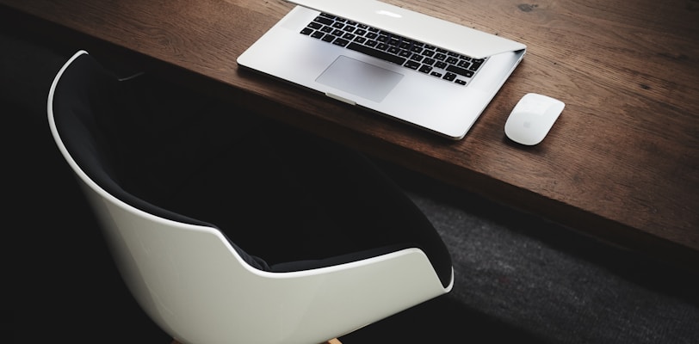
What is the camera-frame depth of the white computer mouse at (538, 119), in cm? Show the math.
Edges: (547, 95), (516, 143)
Physical size across the line of sight ~ 7.9 cm
Size in the image = sqrt((547 - 516)**2 + (143 - 95)**2) = 57 px
Focal length ~ 740 px
Depth = focal length * physical size / size in the image = 740 * 7.9 / 57 = 102.6 cm
